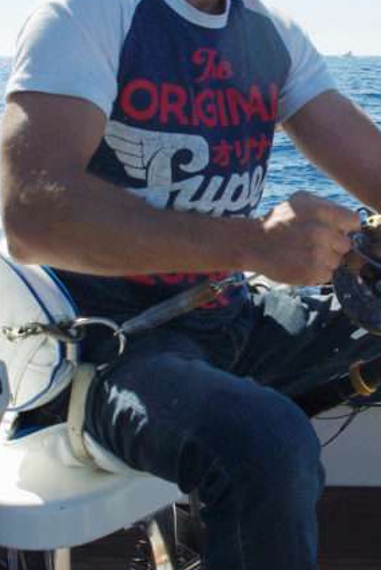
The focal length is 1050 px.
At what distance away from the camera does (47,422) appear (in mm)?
1853

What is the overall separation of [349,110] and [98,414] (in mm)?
924

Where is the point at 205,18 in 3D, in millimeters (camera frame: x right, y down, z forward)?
(27, -498, 1942)

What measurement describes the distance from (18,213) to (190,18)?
1.81 ft

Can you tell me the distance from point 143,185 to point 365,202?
2.01ft

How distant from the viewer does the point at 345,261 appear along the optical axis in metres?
1.68

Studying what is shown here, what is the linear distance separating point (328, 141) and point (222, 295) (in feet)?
1.50

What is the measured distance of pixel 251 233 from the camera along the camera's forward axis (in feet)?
5.23

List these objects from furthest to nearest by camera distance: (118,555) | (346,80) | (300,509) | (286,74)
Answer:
(346,80)
(118,555)
(286,74)
(300,509)

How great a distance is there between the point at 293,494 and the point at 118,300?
22.0 inches

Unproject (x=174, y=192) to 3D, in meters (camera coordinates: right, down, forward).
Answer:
(-0.03, -0.17, 1.87)

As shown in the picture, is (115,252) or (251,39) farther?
(251,39)

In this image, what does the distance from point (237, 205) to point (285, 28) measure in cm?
44

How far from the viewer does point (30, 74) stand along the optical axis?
1.64 metres

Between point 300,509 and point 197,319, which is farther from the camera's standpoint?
point 197,319

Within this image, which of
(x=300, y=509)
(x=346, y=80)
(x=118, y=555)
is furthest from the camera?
(x=346, y=80)

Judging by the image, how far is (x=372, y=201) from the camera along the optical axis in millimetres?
2242

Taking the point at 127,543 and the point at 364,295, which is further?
the point at 127,543

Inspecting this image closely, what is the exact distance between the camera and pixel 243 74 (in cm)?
199

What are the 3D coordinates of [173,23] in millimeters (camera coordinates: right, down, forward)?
(-31, -470, 1875)

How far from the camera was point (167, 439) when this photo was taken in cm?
152

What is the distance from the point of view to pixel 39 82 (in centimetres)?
164

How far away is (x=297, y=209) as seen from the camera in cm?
159
